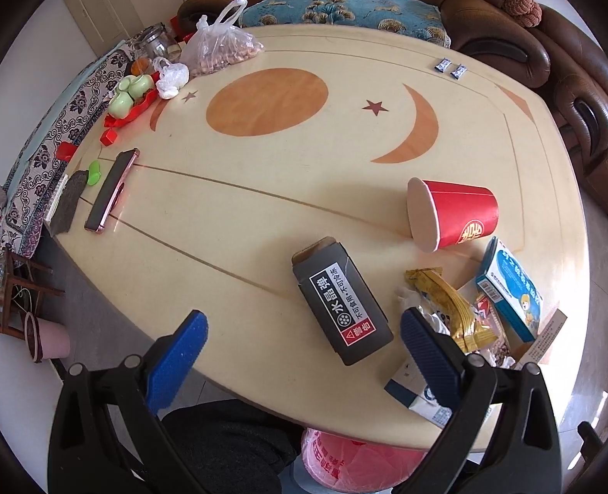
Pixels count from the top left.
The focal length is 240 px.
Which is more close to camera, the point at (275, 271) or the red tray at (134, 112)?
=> the point at (275, 271)
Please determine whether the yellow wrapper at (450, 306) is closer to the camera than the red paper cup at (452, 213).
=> yes
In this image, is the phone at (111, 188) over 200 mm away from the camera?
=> yes
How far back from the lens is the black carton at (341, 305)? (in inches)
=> 7.6 in
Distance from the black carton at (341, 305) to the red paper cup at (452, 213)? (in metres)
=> 0.124 m
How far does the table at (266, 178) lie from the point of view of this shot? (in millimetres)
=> 272 mm
